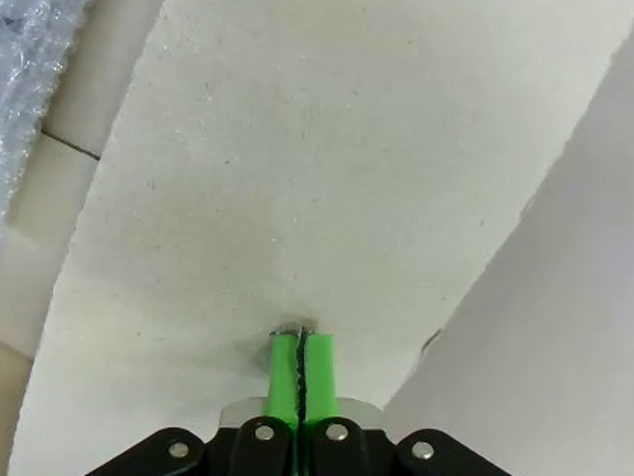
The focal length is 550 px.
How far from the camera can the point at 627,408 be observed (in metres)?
0.28

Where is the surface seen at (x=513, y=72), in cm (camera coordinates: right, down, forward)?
(4.6, -3.8, 11.9)

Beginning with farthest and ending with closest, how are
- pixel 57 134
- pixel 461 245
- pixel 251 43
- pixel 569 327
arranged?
pixel 569 327
pixel 57 134
pixel 461 245
pixel 251 43

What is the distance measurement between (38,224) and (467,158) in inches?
7.65

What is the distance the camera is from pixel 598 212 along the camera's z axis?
232 mm

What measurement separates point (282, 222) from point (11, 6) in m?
0.11

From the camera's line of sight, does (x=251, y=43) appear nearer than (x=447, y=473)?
No

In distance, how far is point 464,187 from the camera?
131mm

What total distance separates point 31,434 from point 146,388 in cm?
5.0

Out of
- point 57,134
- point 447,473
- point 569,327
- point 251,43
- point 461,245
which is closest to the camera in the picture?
point 447,473

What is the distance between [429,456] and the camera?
9.9cm

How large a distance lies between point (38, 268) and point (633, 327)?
30.2 centimetres

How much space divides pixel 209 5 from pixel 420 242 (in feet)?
0.25

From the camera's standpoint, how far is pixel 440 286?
14.2 cm

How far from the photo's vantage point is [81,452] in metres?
0.16

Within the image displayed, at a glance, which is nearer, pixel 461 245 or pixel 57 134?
pixel 461 245

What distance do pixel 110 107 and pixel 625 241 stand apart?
0.24 metres

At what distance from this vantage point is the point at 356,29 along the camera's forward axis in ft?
0.38

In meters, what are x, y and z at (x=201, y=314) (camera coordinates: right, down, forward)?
(-0.030, 0.020, 0.142)

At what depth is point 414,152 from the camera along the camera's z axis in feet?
0.42

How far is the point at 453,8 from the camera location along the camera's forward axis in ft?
0.37

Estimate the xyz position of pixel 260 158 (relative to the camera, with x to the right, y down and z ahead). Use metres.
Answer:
(-0.013, -0.018, 0.126)
